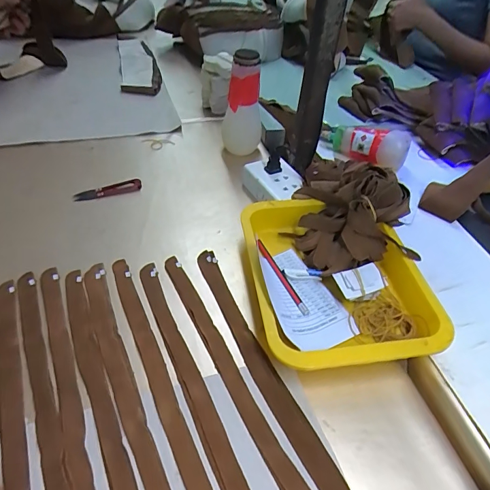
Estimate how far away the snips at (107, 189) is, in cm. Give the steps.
Edge pixels: (74, 200), (141, 183)
Real size ≈ 10.9 cm
Apparent size = sqrt((141 - 74)^2 + (200 - 183)^2) = 69 px
Focal length ≈ 390 px
Distance = focal length * real size / apparent size = 390 * 10.9 / 69 = 61.6 cm
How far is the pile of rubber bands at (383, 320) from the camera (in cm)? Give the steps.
Edge pixels: (380, 293), (402, 339)
Real size ≈ 6.0 cm
Apparent size = sqrt((402 - 380)^2 + (339 - 293)^2) = 51 px
Distance = focal length * real size / apparent size = 390 * 6.0 / 51 = 45.9 cm
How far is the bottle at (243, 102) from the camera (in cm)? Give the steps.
Edge pixels: (241, 48), (241, 155)
Real size ≈ 18.3 cm
Apparent size = 155 - 48 = 107 px
Distance = focal length * real size / apparent size = 390 * 18.3 / 107 = 66.7 cm
